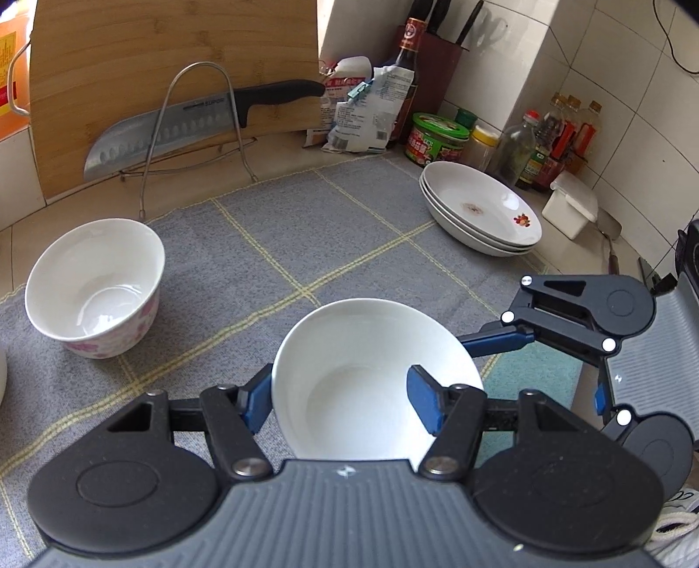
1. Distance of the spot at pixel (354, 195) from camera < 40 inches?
Yep.
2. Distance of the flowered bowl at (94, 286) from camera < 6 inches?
Nope.
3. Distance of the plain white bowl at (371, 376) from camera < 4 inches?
Nope.
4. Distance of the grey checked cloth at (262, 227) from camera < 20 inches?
Yep.
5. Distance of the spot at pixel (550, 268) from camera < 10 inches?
Nope.
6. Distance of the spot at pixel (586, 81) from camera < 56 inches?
Yep.
